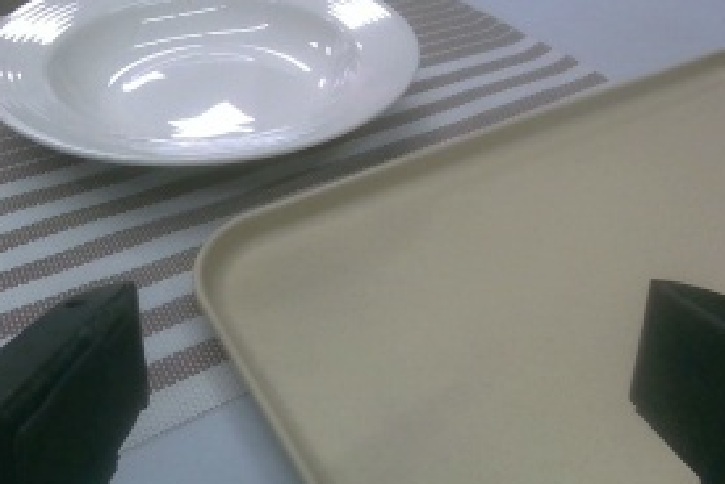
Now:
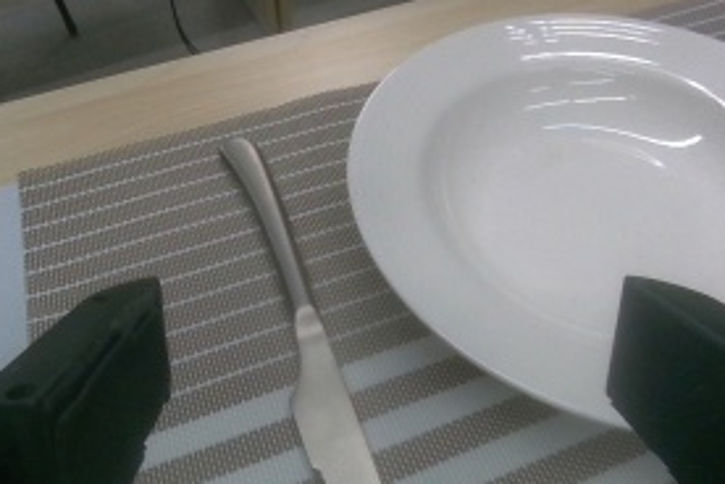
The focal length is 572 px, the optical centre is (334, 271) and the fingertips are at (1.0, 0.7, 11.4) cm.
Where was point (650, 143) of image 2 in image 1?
[233, 33]
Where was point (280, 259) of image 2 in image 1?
out of view
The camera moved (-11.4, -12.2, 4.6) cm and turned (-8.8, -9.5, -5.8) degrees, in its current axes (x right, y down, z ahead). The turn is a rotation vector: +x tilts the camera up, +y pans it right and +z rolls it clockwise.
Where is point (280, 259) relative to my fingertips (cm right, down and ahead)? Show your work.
Same point in image 1: out of view, so can't triangulate
Depth by eye ~ 23.6 cm
Right of the camera = (x - centre x) * depth / focal length = (280 - 334) * 23.6 / 572 = -2.2 cm
Down from the camera = (y - centre y) * depth / focal length = (259 - 271) * 23.6 / 572 = -0.5 cm
Offset = (right, down, depth) - fingertips = (-2.2, -0.5, 23.6) - (1.0, 0.7, 11.4) = (-3.2, -1.2, 12.2) cm
Is that point where the fingertips would close? no
